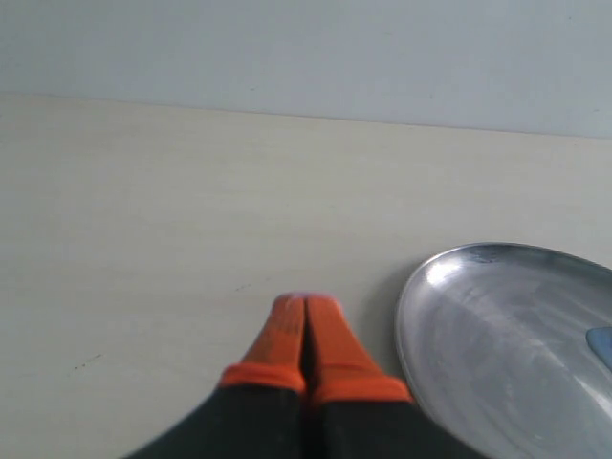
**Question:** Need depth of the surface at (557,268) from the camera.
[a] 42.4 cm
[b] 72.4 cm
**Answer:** a

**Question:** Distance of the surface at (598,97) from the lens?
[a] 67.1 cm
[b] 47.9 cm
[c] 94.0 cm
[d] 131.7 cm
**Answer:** a

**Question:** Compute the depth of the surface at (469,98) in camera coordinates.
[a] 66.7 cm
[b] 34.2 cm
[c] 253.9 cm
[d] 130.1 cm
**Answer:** a

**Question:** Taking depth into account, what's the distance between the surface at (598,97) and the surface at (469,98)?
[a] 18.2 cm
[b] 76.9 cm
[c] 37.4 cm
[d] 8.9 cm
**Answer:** a

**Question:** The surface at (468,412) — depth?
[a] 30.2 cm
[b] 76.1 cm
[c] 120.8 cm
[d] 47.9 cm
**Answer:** a

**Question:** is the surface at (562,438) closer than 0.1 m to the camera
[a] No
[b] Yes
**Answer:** a

